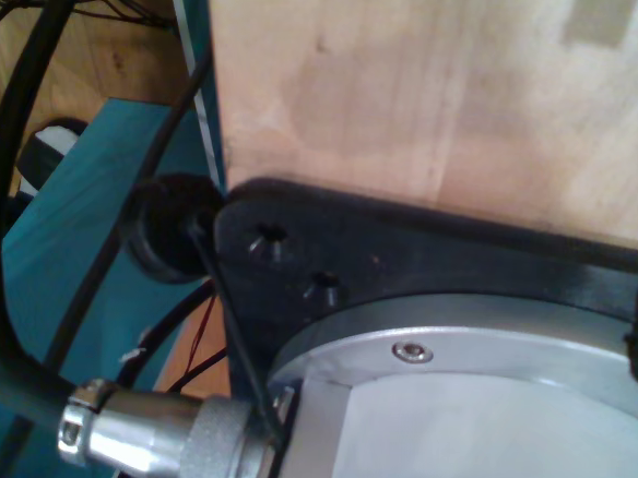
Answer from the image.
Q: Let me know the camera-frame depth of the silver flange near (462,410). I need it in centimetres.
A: 13.3
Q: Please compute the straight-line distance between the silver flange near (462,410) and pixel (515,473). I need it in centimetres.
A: 1.8
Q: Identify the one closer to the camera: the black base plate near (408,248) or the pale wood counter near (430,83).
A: pale wood counter
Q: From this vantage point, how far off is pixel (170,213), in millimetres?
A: 146
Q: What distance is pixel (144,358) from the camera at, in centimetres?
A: 21.8
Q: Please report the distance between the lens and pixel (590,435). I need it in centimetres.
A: 12.9
